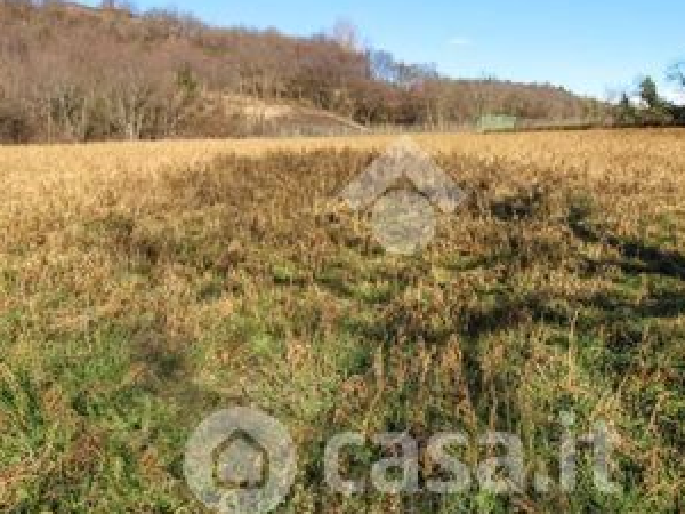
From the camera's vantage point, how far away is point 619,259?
654 centimetres

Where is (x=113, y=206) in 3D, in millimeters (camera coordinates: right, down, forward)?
(-3836, -908, 11314)

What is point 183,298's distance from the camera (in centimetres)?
613

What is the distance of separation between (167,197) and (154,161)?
9660mm

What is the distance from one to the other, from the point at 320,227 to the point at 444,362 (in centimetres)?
486

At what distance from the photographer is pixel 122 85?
59.6 metres

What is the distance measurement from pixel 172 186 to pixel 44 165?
7.98 metres

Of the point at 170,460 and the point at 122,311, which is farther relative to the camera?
the point at 122,311

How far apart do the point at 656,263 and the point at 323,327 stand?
353 cm

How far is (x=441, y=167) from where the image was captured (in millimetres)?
15171

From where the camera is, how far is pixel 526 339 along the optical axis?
4.75 metres

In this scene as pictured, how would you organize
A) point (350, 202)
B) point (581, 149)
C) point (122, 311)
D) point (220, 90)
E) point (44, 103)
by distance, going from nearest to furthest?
point (122, 311) → point (350, 202) → point (581, 149) → point (44, 103) → point (220, 90)

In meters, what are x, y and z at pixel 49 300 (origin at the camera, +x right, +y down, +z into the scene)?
(-2.64, 0.36, 6.23)

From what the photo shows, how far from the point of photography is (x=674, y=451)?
335 centimetres

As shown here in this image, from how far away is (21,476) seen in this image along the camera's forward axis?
3.55 metres

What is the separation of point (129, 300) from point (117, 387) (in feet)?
5.95

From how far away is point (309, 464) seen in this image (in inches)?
142

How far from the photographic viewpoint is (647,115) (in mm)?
49110

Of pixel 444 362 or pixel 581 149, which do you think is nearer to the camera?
pixel 444 362

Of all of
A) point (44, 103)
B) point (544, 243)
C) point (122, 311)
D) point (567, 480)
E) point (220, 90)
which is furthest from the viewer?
point (220, 90)

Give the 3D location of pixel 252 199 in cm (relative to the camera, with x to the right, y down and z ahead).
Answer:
(-157, -107, 1169)

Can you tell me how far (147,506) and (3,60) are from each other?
191 ft

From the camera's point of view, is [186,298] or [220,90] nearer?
[186,298]
